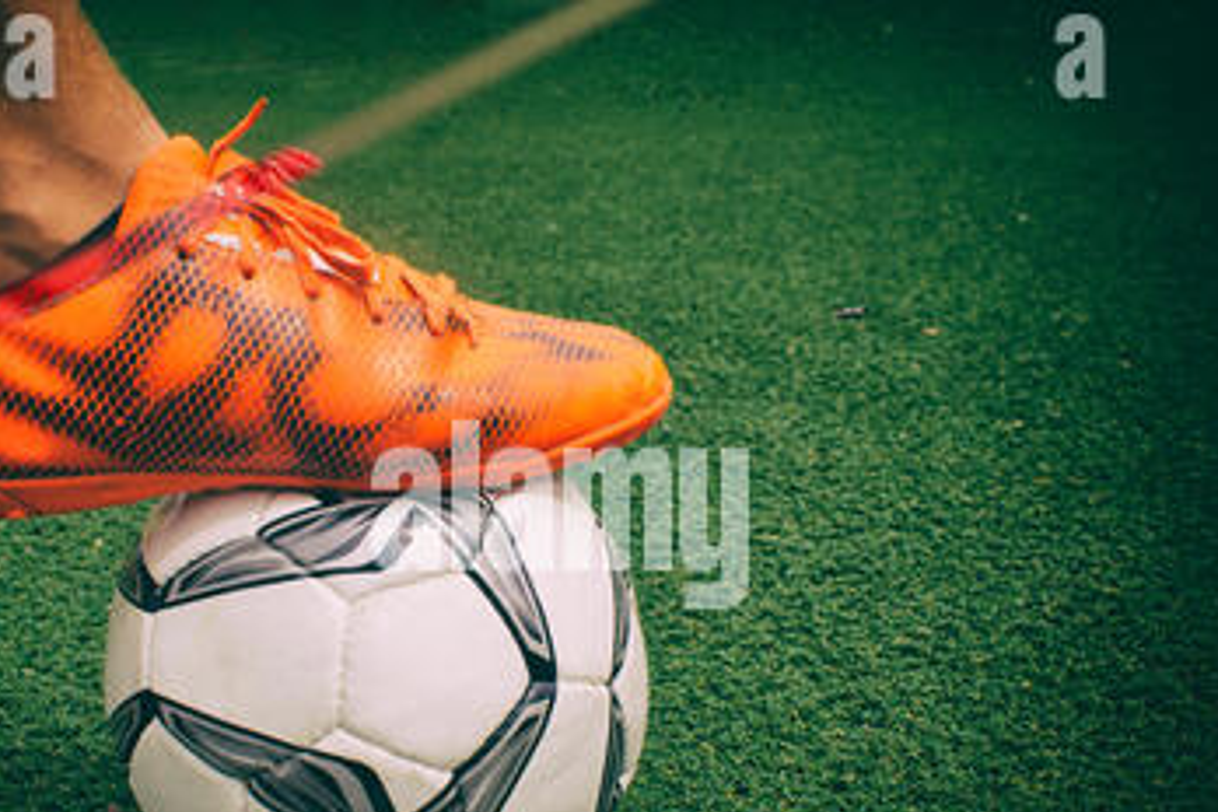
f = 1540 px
**How far is the orange soccer cleat from where the picture was taken? Use a full sentence.**
Seen from the camera, the orange soccer cleat lies at a depth of 57.5 cm.

**What's the distance to the soccer ball at pixel (x=379, y=698) from the camera position? Use a full sentence.**
The soccer ball at pixel (x=379, y=698) sits 55.9 cm from the camera.

**i need the depth for the spot at (x=40, y=169)
Use a full sentence.**
The distance from the camera to the spot at (x=40, y=169) is 57.6 cm.

**Range to the spot at (x=1104, y=631)? Use a full sentence.**
From the lens, the spot at (x=1104, y=631) is about 76.8 cm away.

**Who is nearer to the camera, the spot at (x=509, y=806) or the spot at (x=1006, y=691)? Use a full sentence.**
Of the spot at (x=1006, y=691) and the spot at (x=509, y=806), the one nearer the lens is the spot at (x=509, y=806).

**What's the distance between the spot at (x=40, y=169) and the soccer ball at pixel (x=379, y=698)? Use a full sentence.**
The straight-line distance between the spot at (x=40, y=169) and the soccer ball at pixel (x=379, y=698) is 23.6 cm.

